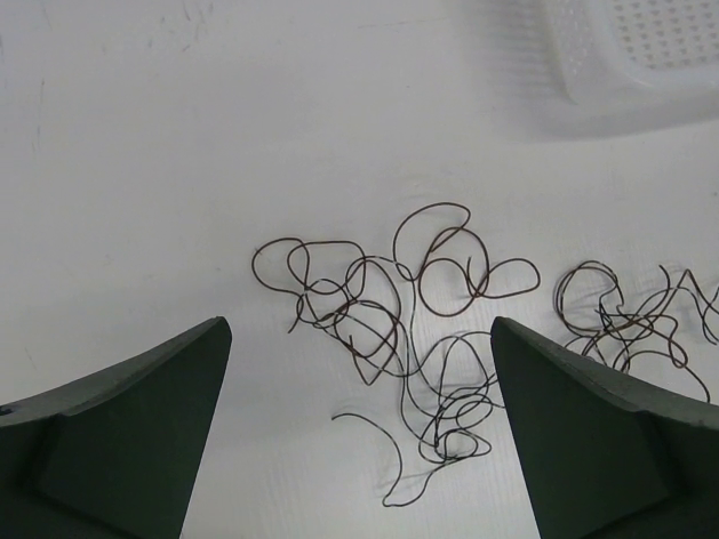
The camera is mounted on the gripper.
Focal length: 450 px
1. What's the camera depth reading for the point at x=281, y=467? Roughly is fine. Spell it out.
Three hundred twenty-seven millimetres
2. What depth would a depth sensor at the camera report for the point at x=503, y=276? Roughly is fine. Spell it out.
Three hundred fifty-four millimetres
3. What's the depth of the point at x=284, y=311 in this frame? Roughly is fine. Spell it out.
Three hundred forty-one millimetres
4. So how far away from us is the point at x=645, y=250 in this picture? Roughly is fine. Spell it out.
Three hundred sixty-three millimetres
